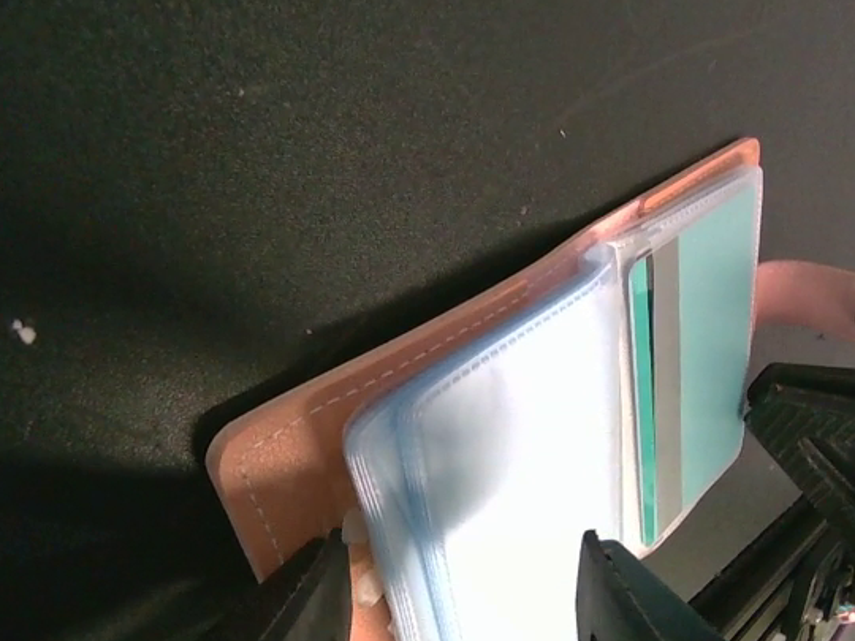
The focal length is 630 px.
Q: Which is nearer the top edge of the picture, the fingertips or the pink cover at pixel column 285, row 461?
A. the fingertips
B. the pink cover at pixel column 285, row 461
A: B
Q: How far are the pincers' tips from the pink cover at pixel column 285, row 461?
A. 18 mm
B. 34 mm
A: B
